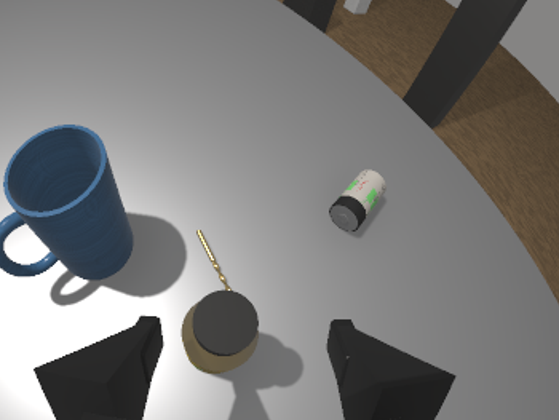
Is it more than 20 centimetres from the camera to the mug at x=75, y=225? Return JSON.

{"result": false}

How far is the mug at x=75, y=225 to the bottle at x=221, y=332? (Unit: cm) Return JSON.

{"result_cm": 10.6}

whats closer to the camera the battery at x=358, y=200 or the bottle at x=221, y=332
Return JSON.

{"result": "bottle"}

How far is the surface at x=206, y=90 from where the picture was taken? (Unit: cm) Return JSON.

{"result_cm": 37.3}

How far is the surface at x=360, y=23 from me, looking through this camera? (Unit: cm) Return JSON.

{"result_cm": 200.8}

